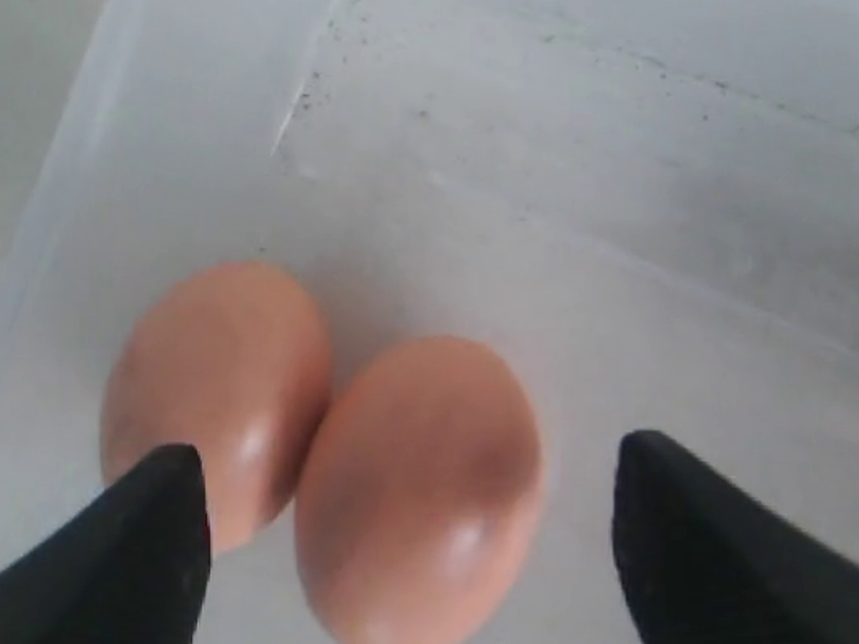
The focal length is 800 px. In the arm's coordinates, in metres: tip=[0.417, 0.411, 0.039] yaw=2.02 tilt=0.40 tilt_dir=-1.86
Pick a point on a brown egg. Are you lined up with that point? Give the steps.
Brown egg: pixel (421, 485)
Where the gripper would land: (421, 484)
Gap right in the image ≈ 0.000 m
Gap up in the image ≈ 0.000 m
Image right, in the arm's axes = (cos(yaw), sin(yaw)) = (cos(2.02), sin(2.02)) = (-0.434, 0.901)
Image up, in the arm's axes = (-sin(yaw), cos(yaw)) = (-0.901, -0.434)
Move = gap right × image right + gap up × image up = 0.000 × (-0.434, 0.901) + 0.000 × (-0.901, -0.434) = (0.000, 0.000) m
New position = tip + move = (0.417, 0.411) + (0.000, 0.000) = (0.417, 0.411) m
Distance to move = √(0.000² + 0.000²) = 0.000 m
Lined up (within 0.02 m)? 0.000 < 0.02, so yes
